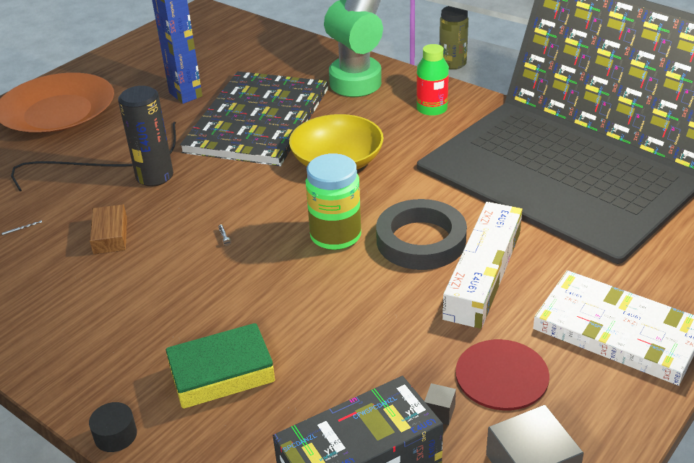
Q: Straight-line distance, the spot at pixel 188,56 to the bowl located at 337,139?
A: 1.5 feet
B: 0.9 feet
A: B: 0.9 feet
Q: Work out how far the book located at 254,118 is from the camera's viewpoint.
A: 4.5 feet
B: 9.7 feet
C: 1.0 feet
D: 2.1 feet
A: A: 4.5 feet
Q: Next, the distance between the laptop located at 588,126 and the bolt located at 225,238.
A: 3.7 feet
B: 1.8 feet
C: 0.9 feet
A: B: 1.8 feet
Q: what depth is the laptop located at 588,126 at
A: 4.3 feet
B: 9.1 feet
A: A: 4.3 feet
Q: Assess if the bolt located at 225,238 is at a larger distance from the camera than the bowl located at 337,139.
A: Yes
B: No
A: B: No
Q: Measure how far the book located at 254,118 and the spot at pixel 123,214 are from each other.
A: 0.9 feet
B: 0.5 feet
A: A: 0.9 feet
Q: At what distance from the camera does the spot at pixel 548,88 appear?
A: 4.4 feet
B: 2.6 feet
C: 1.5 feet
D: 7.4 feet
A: A: 4.4 feet
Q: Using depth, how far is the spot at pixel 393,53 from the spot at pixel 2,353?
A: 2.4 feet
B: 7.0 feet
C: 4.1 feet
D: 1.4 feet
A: B: 7.0 feet
